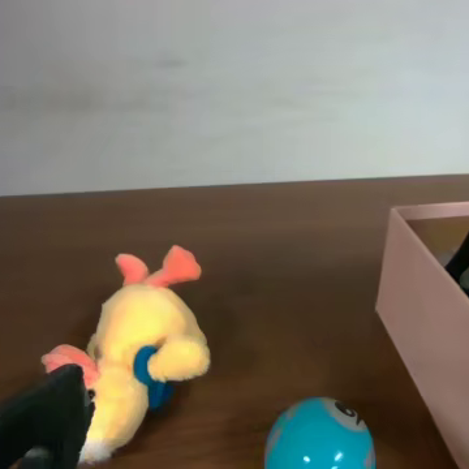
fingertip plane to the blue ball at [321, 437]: 72 millimetres
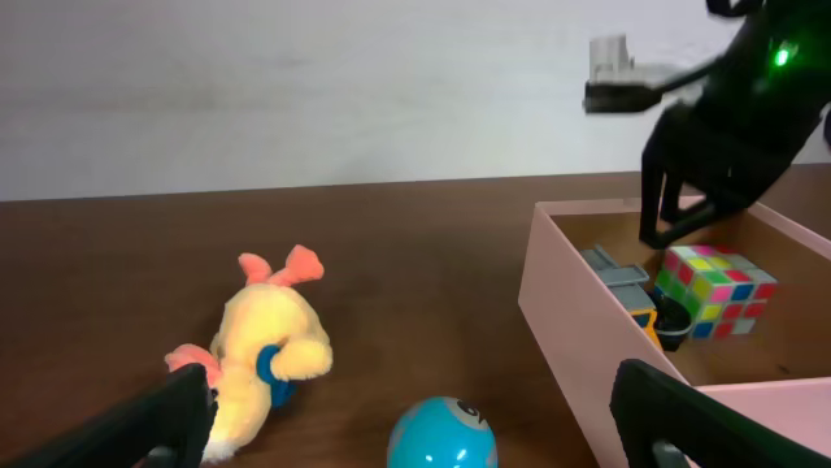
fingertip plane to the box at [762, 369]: 174 millimetres
